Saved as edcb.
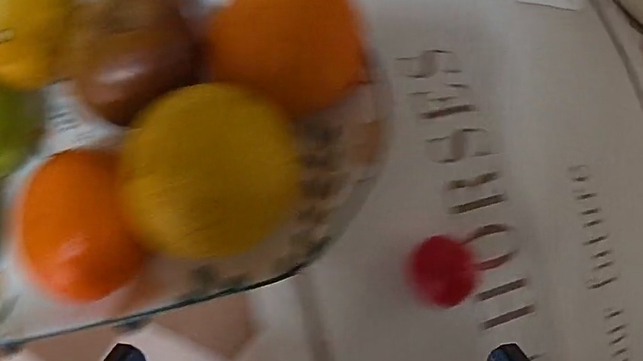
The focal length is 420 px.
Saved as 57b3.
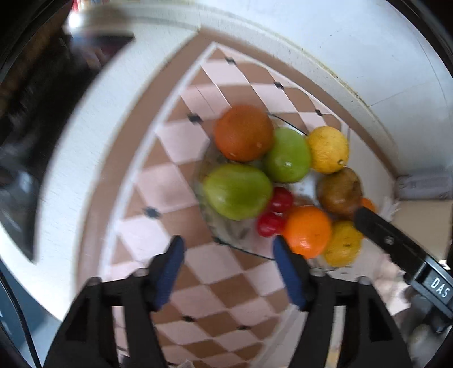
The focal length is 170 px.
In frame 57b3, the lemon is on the right.
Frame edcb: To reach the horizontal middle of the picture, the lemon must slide right.
